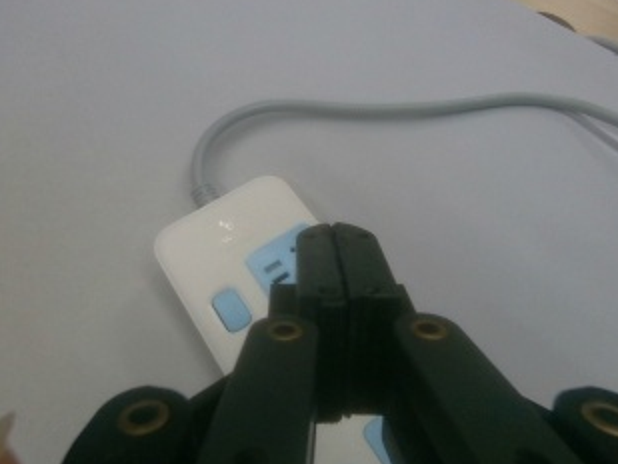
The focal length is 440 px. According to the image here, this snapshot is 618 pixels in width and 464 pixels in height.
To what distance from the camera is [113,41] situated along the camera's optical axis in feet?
0.922

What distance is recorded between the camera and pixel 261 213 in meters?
0.201

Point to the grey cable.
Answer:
(465, 107)

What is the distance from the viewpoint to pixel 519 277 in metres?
0.229

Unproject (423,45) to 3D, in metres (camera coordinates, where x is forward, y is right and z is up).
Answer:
(0.299, 0.078, 0.128)

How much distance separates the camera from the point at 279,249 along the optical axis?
0.634ft

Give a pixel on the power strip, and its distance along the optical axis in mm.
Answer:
(211, 255), 190 mm

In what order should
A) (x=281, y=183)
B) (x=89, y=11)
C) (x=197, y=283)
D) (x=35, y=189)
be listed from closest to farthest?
1. (x=197, y=283)
2. (x=281, y=183)
3. (x=35, y=189)
4. (x=89, y=11)

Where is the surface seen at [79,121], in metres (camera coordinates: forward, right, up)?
(0.251, -0.136, 0.066)

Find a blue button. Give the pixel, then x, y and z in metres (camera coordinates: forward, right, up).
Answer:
(233,311), at (0.179, -0.032, -0.033)

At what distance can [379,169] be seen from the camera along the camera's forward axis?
0.824 feet

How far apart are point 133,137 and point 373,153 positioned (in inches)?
5.53

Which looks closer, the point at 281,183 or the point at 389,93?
the point at 281,183

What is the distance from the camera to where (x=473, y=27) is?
1.017 feet

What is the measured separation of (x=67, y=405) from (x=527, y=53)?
0.345m

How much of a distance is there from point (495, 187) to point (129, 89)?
0.227 metres

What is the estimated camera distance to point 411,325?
0.244 feet

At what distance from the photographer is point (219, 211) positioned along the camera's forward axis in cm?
20.0

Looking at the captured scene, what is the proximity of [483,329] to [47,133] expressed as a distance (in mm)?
262

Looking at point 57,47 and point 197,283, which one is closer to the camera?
point 197,283
